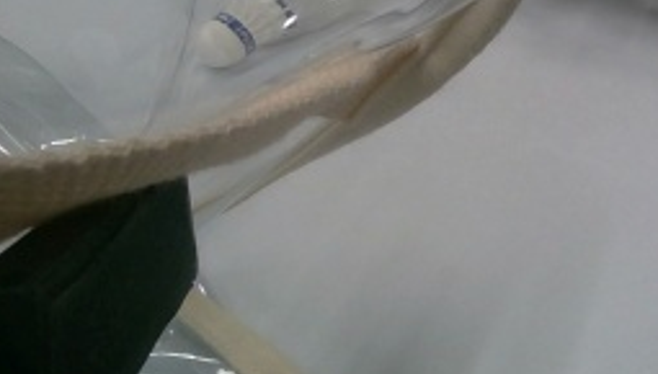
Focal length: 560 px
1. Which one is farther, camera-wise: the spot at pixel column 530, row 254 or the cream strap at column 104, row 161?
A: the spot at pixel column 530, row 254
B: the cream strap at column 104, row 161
A
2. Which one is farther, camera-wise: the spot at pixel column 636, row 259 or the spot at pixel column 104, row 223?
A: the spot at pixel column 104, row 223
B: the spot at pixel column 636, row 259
B
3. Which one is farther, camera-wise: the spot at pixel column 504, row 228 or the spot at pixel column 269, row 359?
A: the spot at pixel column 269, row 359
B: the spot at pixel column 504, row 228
B
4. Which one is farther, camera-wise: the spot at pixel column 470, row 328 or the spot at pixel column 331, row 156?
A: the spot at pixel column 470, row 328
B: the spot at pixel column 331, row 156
B
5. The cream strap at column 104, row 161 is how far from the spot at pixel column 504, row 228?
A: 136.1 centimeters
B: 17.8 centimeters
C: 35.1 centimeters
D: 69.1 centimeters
B
